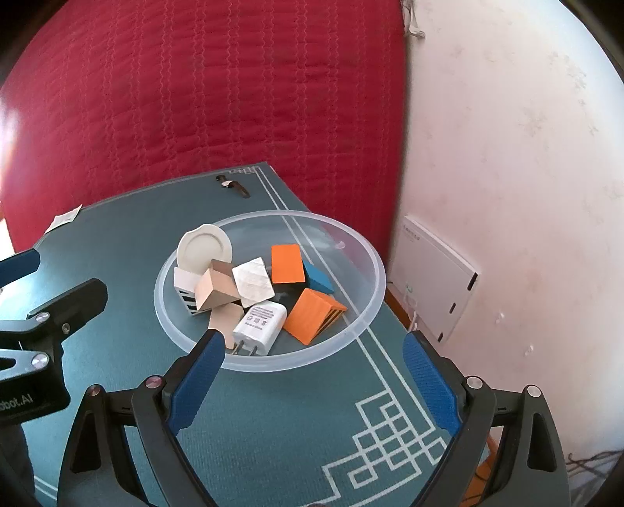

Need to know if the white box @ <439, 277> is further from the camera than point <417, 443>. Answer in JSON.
{"result": true}
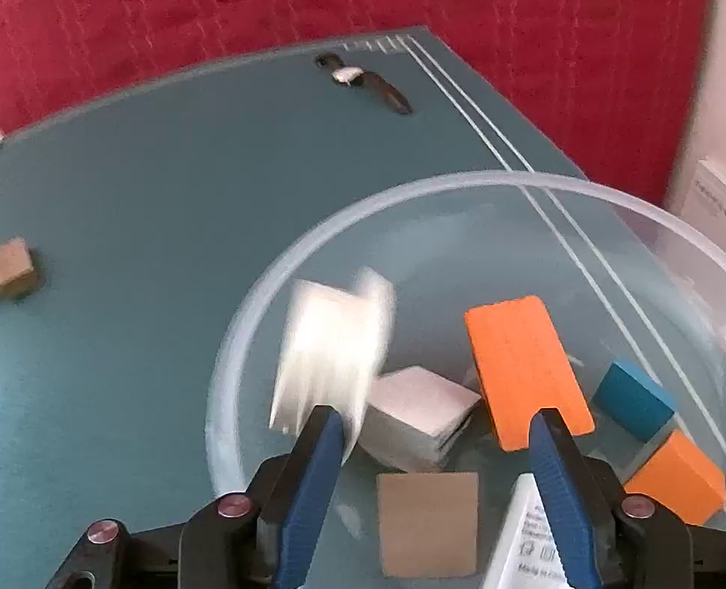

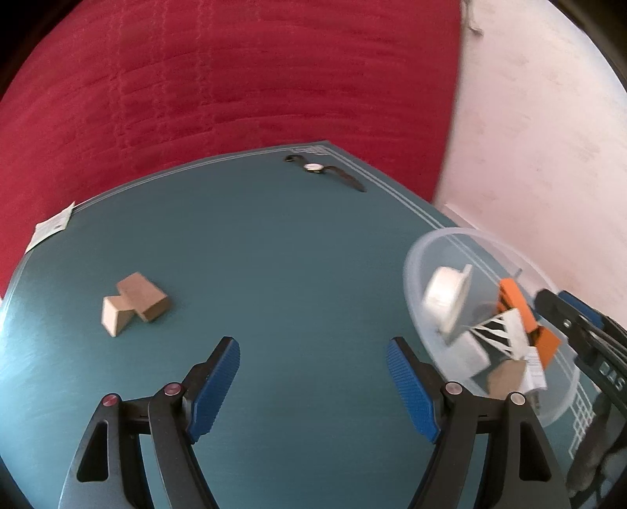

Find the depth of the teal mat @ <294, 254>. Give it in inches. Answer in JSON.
{"result_in": 9.6}
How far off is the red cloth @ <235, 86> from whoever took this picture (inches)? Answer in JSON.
{"result_in": 14.8}
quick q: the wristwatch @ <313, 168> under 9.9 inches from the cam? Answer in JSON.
{"result": false}
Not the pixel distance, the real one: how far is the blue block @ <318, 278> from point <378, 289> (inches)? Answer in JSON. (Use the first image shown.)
{"result_in": 2.5}
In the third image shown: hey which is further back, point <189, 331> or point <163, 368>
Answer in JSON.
{"result": "point <189, 331>"}
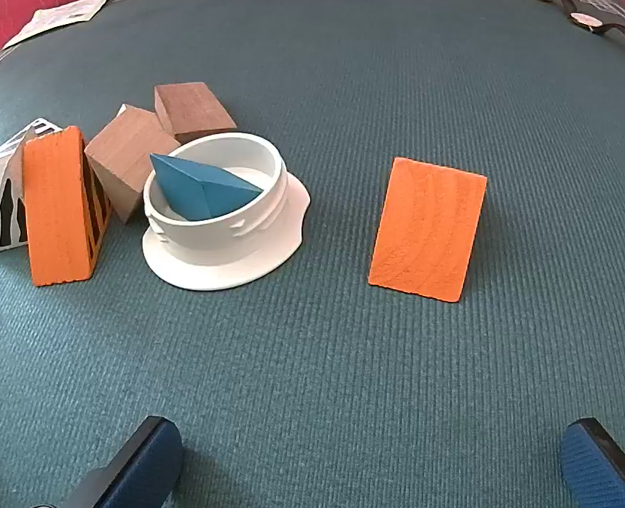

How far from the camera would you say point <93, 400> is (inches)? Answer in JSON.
{"result_in": 4.9}
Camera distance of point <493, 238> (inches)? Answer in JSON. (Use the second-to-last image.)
{"result_in": 9.6}
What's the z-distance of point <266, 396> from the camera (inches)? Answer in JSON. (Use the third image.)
{"result_in": 5.7}
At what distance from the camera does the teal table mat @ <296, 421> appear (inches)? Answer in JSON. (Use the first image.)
{"result_in": 5.7}
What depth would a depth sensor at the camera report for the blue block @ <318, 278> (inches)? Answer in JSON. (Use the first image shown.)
{"result_in": 9.4}
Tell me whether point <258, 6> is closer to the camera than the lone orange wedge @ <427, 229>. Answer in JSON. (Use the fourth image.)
{"result": false}
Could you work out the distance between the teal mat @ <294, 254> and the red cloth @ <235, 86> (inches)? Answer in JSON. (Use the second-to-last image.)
{"result_in": 16.8}
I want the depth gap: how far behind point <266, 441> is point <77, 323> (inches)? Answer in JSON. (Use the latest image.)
{"result_in": 1.3}
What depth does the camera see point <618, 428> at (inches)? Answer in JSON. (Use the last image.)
{"result_in": 3.9}
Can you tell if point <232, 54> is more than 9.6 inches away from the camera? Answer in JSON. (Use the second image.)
{"result": true}
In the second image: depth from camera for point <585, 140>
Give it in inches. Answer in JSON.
{"result_in": 26.5}
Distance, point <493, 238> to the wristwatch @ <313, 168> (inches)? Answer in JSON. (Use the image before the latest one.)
{"result_in": 12.1}
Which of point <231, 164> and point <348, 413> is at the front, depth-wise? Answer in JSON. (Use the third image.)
{"result": "point <348, 413>"}
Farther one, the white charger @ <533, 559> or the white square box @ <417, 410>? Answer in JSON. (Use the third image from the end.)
{"result": "white square box"}
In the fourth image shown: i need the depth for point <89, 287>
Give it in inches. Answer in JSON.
{"result_in": 6.1}
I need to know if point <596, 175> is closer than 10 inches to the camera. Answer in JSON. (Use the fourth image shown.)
{"result": true}
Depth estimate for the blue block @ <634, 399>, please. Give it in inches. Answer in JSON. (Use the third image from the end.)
{"result_in": 5.7}
